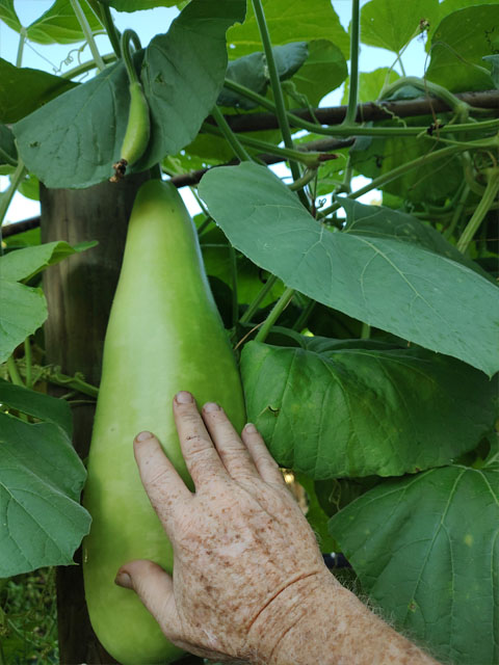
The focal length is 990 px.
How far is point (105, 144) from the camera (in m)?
0.914
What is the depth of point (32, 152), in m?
0.902
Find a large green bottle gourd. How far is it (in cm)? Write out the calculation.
Location: (141, 400)
Endpoints: (116, 658), (175, 188)
Size in pixels = √((175 − 116)² + (658 − 188)²) = 474 px
Actual size ≈ 40.0 cm
Depth = focal length × actual size ÷ size in pixels = 990 × 40.0 ÷ 474 = 83.5 cm
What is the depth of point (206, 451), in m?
0.808
